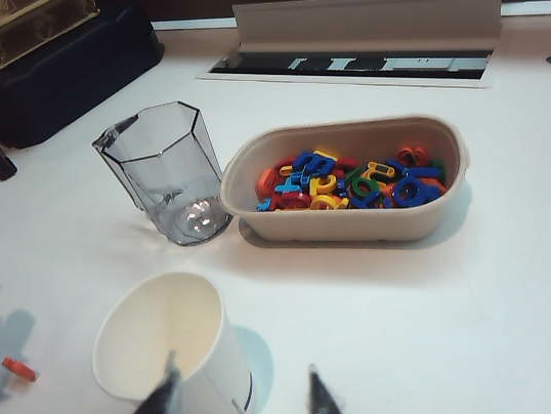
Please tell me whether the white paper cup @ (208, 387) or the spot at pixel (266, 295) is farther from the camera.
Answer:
The spot at pixel (266, 295).
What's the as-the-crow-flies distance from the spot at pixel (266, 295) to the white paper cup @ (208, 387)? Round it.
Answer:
5 inches.
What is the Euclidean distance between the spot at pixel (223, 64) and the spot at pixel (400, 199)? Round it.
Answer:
17 inches.
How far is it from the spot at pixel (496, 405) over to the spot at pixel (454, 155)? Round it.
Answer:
7 inches.
